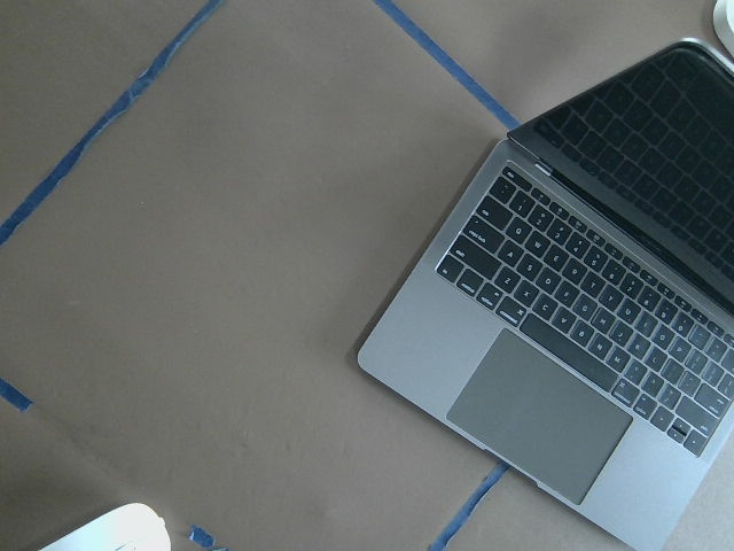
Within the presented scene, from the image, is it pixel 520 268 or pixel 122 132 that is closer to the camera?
pixel 122 132

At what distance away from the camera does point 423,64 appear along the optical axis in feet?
1.357

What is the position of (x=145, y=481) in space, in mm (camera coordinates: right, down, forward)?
(-162, 148, 388)

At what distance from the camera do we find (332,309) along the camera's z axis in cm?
40.6

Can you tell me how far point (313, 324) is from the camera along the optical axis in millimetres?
404

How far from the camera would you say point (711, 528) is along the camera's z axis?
1.504ft

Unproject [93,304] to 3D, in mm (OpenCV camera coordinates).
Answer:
(-196, 19, 381)

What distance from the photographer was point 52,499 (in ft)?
1.242

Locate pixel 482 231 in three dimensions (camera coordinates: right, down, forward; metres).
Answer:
(0.090, -0.037, 0.417)

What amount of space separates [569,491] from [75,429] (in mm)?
382

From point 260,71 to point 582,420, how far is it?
37.1 centimetres

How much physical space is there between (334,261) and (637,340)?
0.844 feet

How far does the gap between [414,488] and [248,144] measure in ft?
0.960

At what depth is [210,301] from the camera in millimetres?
393

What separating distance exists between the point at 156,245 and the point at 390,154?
0.186 metres

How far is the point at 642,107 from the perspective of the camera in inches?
10.76

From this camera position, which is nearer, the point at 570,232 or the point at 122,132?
the point at 122,132

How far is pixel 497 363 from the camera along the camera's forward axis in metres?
0.421

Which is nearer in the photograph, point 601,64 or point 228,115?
point 228,115

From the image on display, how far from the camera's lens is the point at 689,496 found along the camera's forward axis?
45.0 cm

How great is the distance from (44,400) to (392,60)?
357mm
